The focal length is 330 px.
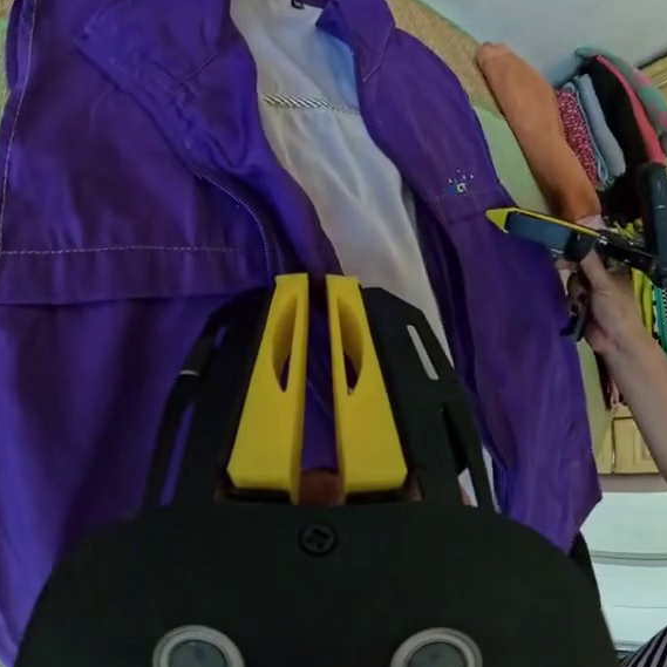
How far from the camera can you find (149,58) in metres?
0.15

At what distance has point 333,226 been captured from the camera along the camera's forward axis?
0.23m

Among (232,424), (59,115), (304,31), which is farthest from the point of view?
(304,31)

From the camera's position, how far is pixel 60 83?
0.12 meters

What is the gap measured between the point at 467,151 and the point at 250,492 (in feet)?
1.51

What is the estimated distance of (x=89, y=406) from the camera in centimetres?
13.5

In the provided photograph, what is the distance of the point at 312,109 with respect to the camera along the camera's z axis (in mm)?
235

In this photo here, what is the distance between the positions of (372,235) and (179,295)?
14.9 cm

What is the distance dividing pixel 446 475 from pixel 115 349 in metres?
0.16

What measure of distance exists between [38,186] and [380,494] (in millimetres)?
209

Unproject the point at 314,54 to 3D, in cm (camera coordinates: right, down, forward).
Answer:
(-1.6, -27.4, 25.2)

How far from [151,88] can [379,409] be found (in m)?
0.23

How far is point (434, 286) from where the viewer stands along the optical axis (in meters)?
0.28

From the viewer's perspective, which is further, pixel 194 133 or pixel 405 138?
pixel 405 138

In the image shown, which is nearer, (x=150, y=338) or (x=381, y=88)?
(x=150, y=338)

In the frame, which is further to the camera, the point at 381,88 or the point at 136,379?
the point at 381,88

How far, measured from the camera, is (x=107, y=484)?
0.13 meters

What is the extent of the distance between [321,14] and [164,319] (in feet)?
1.18

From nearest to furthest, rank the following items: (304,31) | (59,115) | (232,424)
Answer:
(232,424) → (59,115) → (304,31)

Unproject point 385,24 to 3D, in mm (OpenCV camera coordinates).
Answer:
(73, -391, 301)

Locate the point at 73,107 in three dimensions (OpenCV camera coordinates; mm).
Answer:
(-160, -133, 130)

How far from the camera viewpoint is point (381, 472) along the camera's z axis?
0.07 metres

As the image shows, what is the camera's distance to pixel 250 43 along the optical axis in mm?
211
